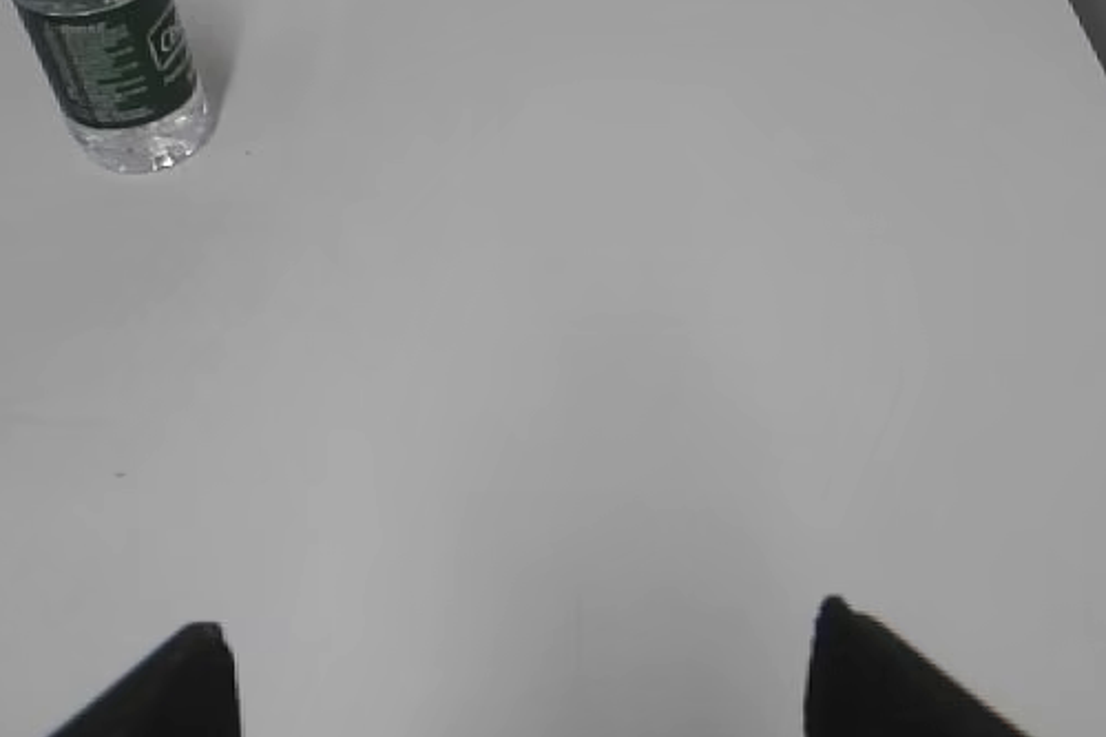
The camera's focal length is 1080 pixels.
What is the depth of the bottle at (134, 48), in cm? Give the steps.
Real size ~ 5.8 cm
Edge pixels: (47, 78), (183, 33)
Size in the image = sqrt((183 - 47)**2 + (78 - 33)**2) = 143 px
Depth = focal length * real size / size in the image = 1080 * 5.8 / 143 = 43.8 cm
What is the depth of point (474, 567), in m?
0.374
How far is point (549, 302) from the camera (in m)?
0.446
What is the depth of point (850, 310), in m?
0.446
